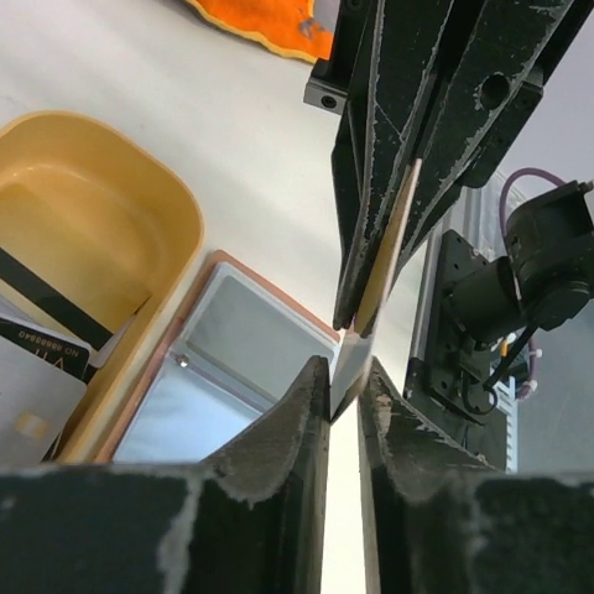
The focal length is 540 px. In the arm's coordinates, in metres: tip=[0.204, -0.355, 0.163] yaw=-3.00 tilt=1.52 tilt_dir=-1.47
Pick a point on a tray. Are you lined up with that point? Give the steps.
Tray: at (58, 154)
Spot straight below the gripper: (153, 488)
Offset right in the picture ≈ -0.090 m
Offset up in the picture ≈ 0.151 m
Picture right, in the arm's axes = (cos(yaw), sin(yaw)) = (cos(-3.00), sin(-3.00)) = (-0.990, -0.141)
Picture up, in the arm's axes = (-sin(yaw), cos(yaw)) = (0.141, -0.990)
Move = offset right × picture right + offset up × picture up = -0.090 × (-0.990, -0.141) + 0.151 × (0.141, -0.990) = (0.110, -0.137) m
Target = tip + move = (0.204, -0.355) + (0.110, -0.137) = (0.314, -0.492) m
Length of the move = √(0.110² + (-0.137)²) = 0.176 m
Lined up (within 0.02 m)? 0.176 ≥ 0.02, so no
